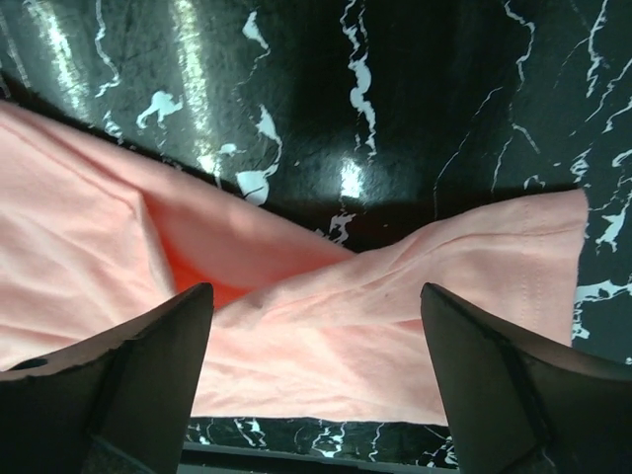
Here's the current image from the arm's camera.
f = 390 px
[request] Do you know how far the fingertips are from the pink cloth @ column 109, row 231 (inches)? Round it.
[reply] 4
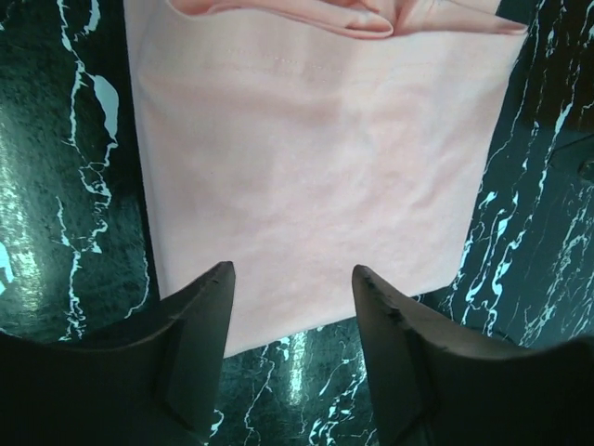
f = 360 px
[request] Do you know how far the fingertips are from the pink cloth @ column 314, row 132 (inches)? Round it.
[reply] 3
